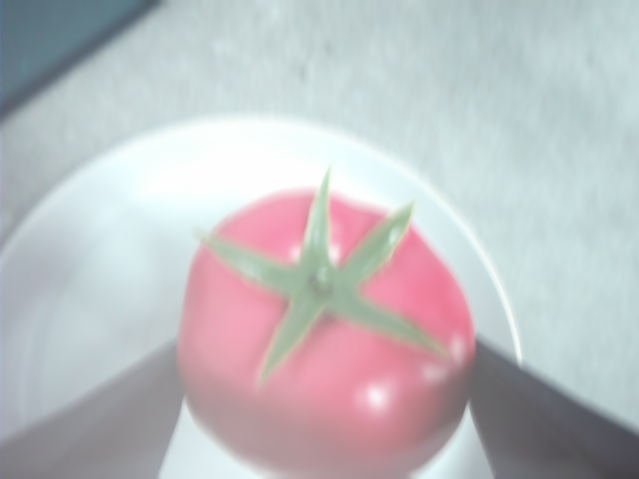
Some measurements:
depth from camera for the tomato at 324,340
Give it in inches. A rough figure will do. ~4 inches.
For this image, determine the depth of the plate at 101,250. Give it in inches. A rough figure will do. ~7 inches.
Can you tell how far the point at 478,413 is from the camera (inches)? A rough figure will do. ~4 inches.
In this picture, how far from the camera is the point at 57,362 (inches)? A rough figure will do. ~6 inches.
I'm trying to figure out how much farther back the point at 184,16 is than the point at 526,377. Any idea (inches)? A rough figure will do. ~5 inches.
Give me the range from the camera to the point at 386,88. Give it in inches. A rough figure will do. ~9 inches.
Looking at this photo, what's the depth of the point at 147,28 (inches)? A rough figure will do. ~9 inches.
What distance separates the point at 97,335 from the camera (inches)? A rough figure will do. ~6 inches.
